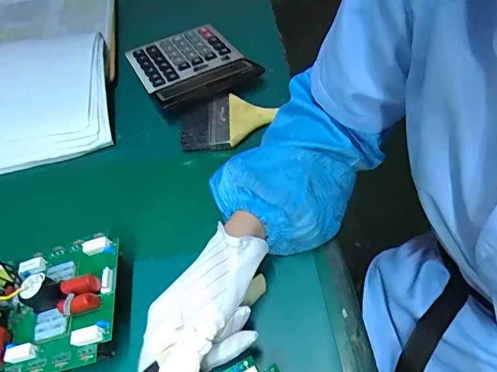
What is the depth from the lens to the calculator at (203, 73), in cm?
55.8
